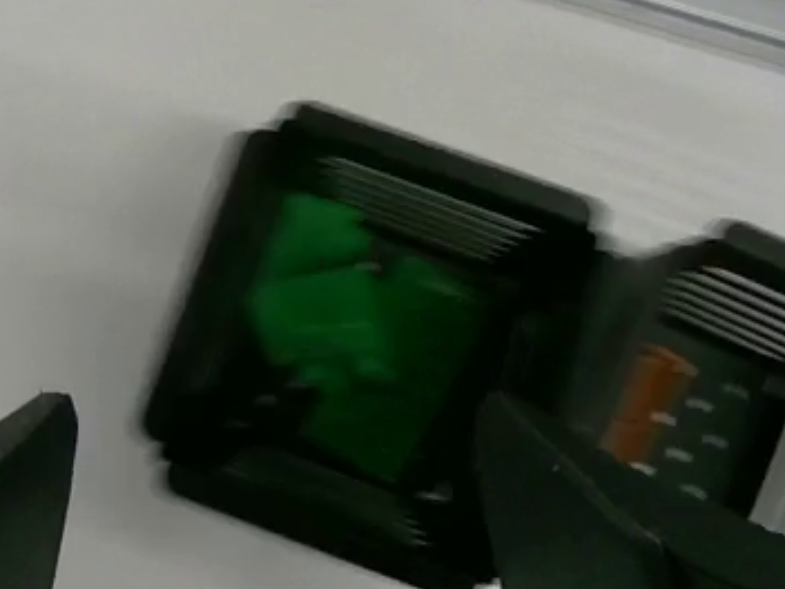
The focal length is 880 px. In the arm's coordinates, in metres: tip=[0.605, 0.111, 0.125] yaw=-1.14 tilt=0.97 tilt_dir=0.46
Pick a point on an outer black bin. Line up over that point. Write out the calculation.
Outer black bin: pixel (302, 420)
Going straight down, the gripper lands at: (292, 401)
Error right in the picture ≈ 0.003 m
Error up in the picture ≈ -0.006 m
Picture right, in the arm's axes = (cos(yaw), sin(yaw)) = (cos(-1.14), sin(-1.14)) = (0.418, -0.909)
Picture up, in the arm's axes = (-sin(yaw), cos(yaw)) = (0.909, 0.418)
Move = error right × picture right + error up × picture up = 0.003 × (0.418, -0.909) + (-0.006) × (0.909, 0.418) = (-0.004, -0.005) m
Target = tip + move = (0.605, 0.111) + (-0.004, -0.005) = (0.601, 0.106) m
Distance to move = √((-0.004)² + (-0.005)²) = 0.006 m
Lined up before the move (within 0.02 m)? 0.006 < 0.02, so yes
